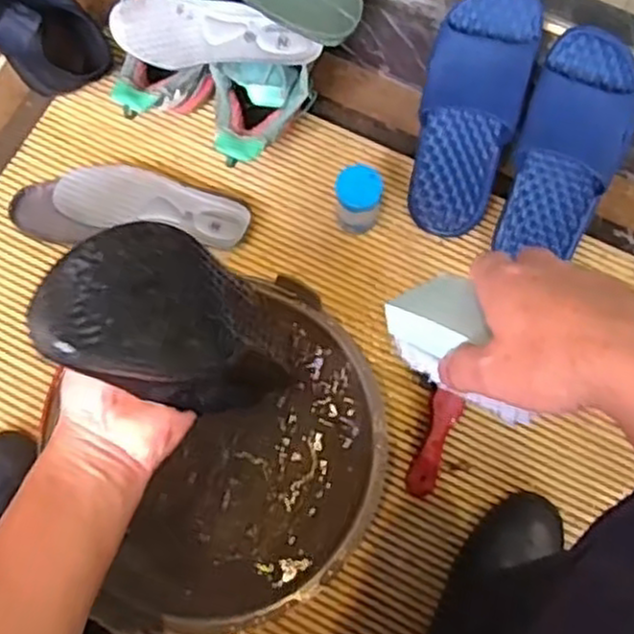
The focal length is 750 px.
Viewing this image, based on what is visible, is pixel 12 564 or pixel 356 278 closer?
pixel 12 564

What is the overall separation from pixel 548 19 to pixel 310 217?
341mm

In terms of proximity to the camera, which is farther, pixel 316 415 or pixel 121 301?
pixel 316 415

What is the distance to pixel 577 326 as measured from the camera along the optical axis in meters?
0.34

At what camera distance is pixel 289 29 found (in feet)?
2.43

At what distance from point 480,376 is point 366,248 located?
0.48 m

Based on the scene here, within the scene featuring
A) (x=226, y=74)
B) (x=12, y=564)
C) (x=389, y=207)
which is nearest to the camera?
(x=12, y=564)

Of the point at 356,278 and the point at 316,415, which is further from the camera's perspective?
the point at 356,278

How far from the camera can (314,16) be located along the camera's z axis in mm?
731

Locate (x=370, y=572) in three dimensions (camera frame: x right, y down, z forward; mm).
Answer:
(55, 247, 779)

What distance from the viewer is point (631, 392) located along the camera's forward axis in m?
0.32

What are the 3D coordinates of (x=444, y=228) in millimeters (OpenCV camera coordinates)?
(147, -103, 843)

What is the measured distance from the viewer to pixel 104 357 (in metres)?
0.41

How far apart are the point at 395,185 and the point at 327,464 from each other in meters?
0.36

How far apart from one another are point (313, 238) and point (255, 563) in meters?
0.36

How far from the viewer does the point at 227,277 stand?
0.53m

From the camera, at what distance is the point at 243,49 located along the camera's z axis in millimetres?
755

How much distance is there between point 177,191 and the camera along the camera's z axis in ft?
2.80

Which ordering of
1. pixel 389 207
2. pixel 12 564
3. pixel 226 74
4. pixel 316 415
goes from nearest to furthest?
pixel 12 564 < pixel 316 415 < pixel 226 74 < pixel 389 207

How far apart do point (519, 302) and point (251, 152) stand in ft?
1.54

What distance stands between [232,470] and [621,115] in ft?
1.69

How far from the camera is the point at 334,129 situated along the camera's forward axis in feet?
2.90

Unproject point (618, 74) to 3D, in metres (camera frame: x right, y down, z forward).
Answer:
(0.312, -0.251, 0.732)
